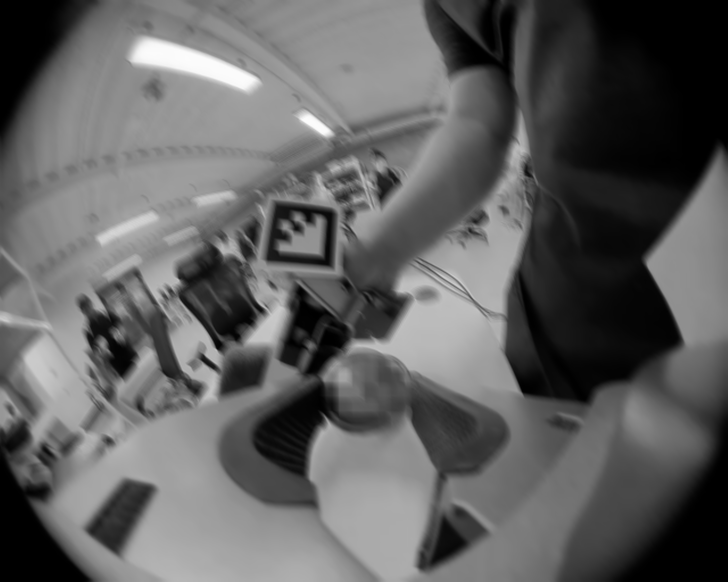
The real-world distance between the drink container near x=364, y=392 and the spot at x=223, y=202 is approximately 21.3 feet.
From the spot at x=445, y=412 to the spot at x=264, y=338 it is 1.6 feet.
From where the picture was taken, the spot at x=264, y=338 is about 1.4 feet away.
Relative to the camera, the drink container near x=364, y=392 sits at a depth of 0.3 feet.
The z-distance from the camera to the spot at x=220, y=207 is 13.8 feet.
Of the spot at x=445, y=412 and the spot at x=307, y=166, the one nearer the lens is the spot at x=445, y=412.
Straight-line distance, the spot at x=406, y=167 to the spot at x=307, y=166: 8.3 feet.
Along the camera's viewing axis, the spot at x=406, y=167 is 12.0 feet out.
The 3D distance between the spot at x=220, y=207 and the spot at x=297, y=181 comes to 9.4 feet.
